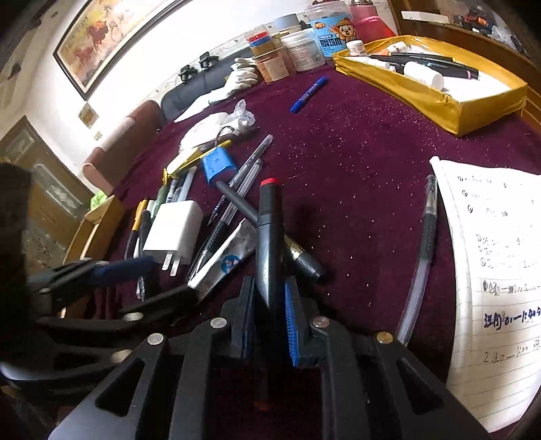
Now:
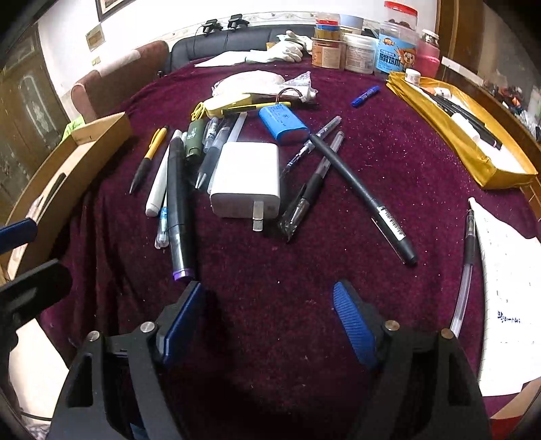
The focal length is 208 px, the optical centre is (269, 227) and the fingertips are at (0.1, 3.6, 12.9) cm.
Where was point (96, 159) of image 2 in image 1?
[103, 238]
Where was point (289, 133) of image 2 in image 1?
[216, 176]
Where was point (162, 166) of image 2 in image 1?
[139, 237]
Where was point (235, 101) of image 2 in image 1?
[186, 158]
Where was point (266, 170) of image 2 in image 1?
[177, 227]
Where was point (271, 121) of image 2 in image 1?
[205, 170]
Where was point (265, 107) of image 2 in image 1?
[204, 157]
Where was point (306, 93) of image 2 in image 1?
[238, 125]
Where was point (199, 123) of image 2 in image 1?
[164, 189]
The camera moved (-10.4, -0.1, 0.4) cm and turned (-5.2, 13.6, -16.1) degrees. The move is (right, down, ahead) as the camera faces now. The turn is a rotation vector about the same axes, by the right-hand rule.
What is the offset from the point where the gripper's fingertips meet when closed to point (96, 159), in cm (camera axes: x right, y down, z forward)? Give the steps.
In image 1: (103, 238)
Lens distortion: too large to triangulate
Depth ≈ 18.4 cm
Right of the camera ≈ -21.9 cm
Down from the camera ≈ -8.6 cm
From the fingertips = (right, down, depth) − fingertips = (-21.9, -8.6, 18.4) − (0.1, 3.6, 12.9) = (-22.0, -12.2, 5.5) cm
Would the fingertips close on that exact spot? no
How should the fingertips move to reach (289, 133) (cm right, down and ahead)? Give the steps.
In image 1: (216, 176)
Lens distortion: small
Corrected for the turn = (216, 176) rotated by (5.2, -13.6, 16.1) degrees = (179, 128)
Parallax in x = 179 − 289 = -110 px
Pixels from centre = 179 − 269 = -90 px
Depth = (focal length × move right − pixels from centre × move ahead) / parallax = (208 × (-10.4) − (-90) × 0.4) / (-110) = (-2163.2 − (-36)) / (-110) = -2127.2 / (-110) = 19.3 cm
Right of the camera ≈ 2.0 cm
Down from the camera ≈ -9.5 cm
From the fingertips = (right, down, depth) − fingertips = (2.0, -9.5, 19.3) − (0.1, 3.6, 12.9) = (1.9, -13.1, 6.4) cm
Would the fingertips close on that exact spot? no
